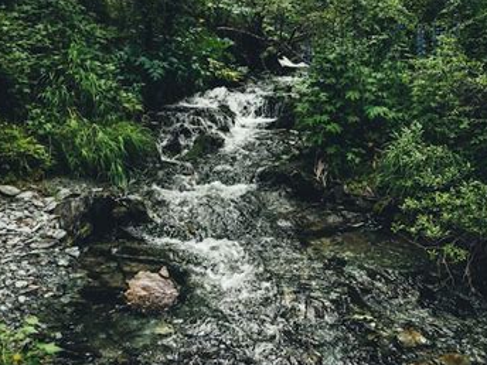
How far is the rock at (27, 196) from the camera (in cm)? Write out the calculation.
Edges: (16, 196), (37, 196)
Physical size ≈ 33.0 cm
Size in the image = 37 − 16 = 21 px
Focal length ≈ 440 px
Depth = focal length × physical size ÷ size in the image = 440 × 33.0 ÷ 21 = 691.4 cm
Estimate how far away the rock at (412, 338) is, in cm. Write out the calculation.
Edges: (397, 338), (425, 337)
Physical size ≈ 30.3 cm
Size in the image = √((425 − 397)² + (338 − 337)²) = 28 px
Depth = focal length × physical size ÷ size in the image = 440 × 30.3 ÷ 28 = 476.1 cm
